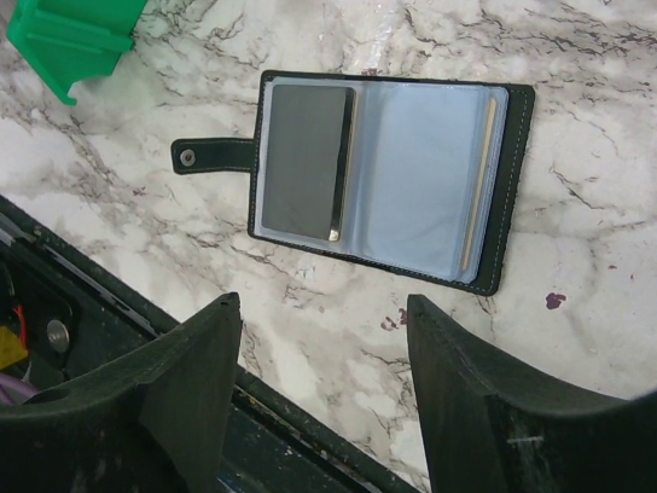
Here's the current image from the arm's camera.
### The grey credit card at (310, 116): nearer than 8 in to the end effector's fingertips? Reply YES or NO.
YES.

